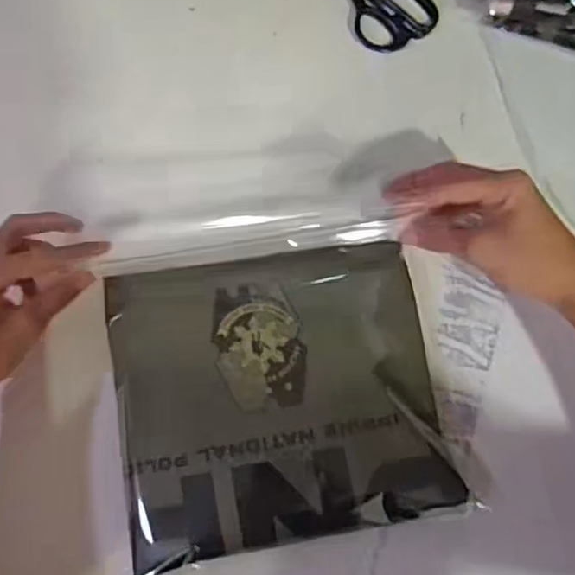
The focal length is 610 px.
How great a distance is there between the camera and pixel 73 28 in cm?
52.9

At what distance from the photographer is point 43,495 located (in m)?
0.429

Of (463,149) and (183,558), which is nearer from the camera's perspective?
(183,558)

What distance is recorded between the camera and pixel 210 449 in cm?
41.2

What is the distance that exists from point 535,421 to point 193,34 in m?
0.434

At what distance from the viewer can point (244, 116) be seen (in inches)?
21.53

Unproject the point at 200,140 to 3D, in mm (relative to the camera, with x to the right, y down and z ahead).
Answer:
(-80, -133, 539)

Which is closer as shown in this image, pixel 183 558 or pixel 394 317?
pixel 183 558

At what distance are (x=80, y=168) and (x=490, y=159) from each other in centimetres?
34.8

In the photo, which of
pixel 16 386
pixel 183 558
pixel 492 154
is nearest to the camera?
pixel 183 558

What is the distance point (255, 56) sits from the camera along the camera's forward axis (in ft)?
1.821

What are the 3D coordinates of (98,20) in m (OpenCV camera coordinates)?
(-0.175, -0.246, 0.536)

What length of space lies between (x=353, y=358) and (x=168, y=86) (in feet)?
0.976

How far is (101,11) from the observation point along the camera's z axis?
537mm

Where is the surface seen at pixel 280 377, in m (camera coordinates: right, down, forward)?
(-0.006, 0.062, 0.433)

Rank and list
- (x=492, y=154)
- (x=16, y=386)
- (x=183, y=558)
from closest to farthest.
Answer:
(x=183, y=558)
(x=16, y=386)
(x=492, y=154)

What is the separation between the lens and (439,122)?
53.8 cm

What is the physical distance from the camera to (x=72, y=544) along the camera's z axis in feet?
1.379

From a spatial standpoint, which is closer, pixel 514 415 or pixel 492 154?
pixel 514 415

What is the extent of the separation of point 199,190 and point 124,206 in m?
0.066

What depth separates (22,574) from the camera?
0.411m

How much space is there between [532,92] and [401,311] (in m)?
0.241

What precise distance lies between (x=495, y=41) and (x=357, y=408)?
0.354 metres
